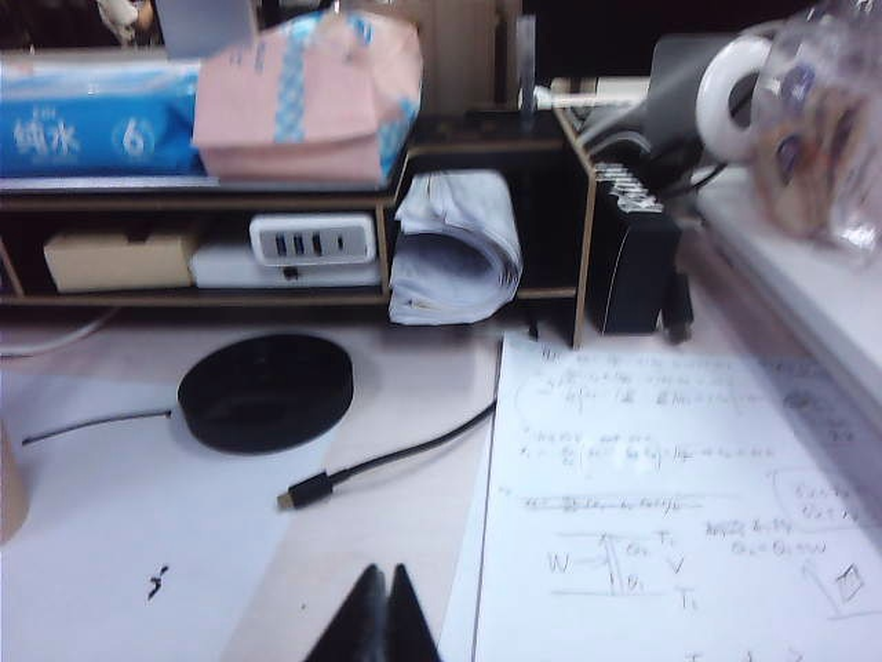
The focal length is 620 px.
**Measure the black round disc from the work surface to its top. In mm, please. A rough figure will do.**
19 mm

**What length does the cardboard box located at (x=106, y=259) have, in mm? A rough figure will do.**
90 mm

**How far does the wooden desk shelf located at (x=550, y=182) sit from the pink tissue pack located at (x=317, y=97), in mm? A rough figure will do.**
223 mm

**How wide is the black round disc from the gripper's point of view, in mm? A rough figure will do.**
94 mm

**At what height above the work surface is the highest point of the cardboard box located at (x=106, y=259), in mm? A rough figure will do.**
76 mm

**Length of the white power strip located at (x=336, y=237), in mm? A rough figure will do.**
77 mm

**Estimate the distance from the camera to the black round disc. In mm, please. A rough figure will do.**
390 mm

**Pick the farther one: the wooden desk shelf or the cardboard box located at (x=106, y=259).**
The wooden desk shelf

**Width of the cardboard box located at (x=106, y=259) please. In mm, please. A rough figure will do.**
39 mm

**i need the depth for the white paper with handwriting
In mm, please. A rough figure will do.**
301 mm

